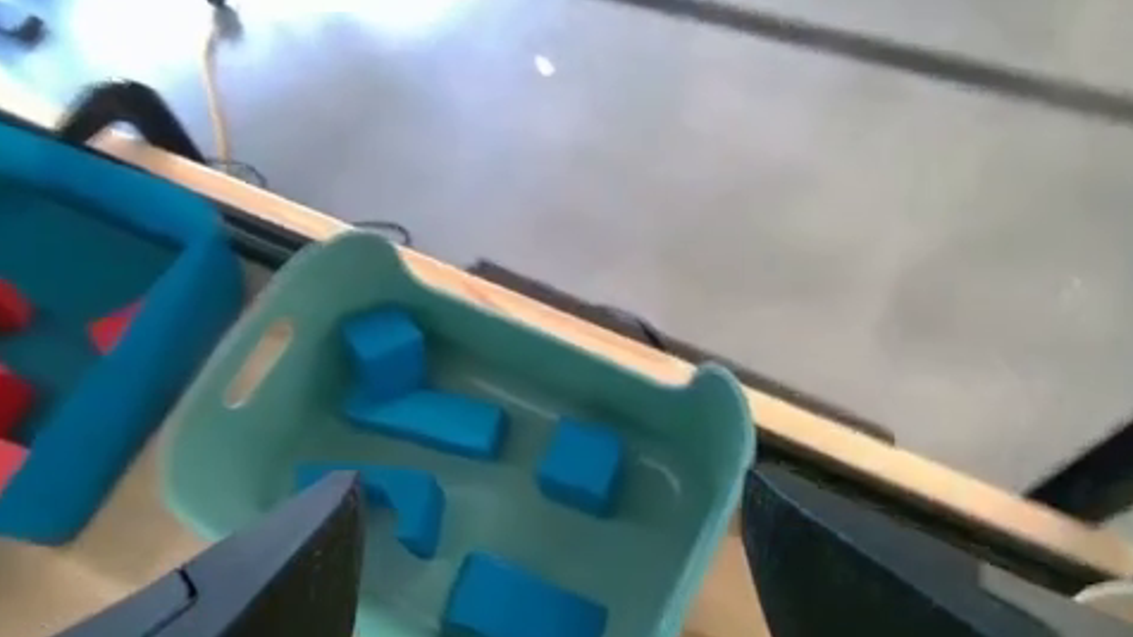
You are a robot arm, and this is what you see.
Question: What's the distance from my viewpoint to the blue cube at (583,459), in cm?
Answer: Looks like 32.7 centimeters.

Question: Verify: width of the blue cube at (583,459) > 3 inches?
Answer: No

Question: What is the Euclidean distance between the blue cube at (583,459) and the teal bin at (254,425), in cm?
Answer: Just about 14.7 centimeters.

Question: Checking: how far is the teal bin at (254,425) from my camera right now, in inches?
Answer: Roughly 13.6 inches from the viewpoint.

